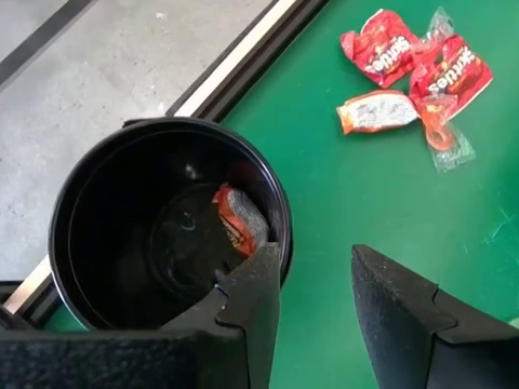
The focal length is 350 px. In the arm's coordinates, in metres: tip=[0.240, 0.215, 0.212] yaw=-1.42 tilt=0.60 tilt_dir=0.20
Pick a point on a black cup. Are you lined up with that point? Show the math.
Black cup: pixel (108, 195)
Where the gripper would land if lowered straight down: (304, 276)
Error right in the image ~ -0.142 m
Error up in the image ~ 0.056 m
Image right, in the arm's axes = (cos(yaw), sin(yaw)) = (cos(-1.42), sin(-1.42)) = (0.150, -0.989)
Image up, in the arm's axes = (-sin(yaw), cos(yaw)) = (0.989, 0.150)
Move = error right * image right + error up * image up = -0.142 * (0.150, -0.989) + 0.056 * (0.989, 0.150) = (0.034, 0.149) m
Target = tip + move = (0.240, 0.215) + (0.034, 0.149) = (0.274, 0.364) m
Distance to move = sqrt(0.034**2 + 0.149**2) = 0.153 m
Lined up (within 0.02 m)? 0.153 >= 0.02, so no
